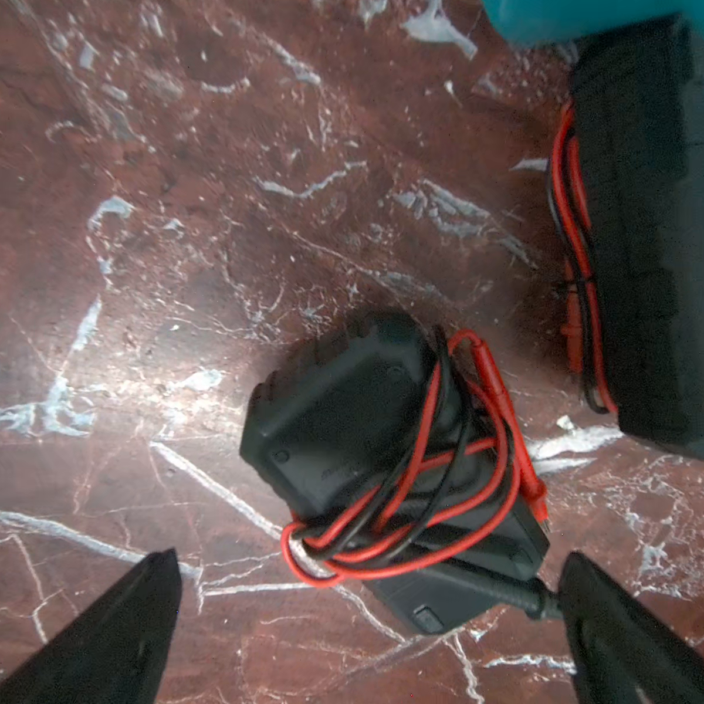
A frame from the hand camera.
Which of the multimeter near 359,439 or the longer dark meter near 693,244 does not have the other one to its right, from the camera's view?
the longer dark meter
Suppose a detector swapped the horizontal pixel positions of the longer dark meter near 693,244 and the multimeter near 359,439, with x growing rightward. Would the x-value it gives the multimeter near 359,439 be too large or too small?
too large
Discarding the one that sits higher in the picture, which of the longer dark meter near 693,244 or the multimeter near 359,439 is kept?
the multimeter
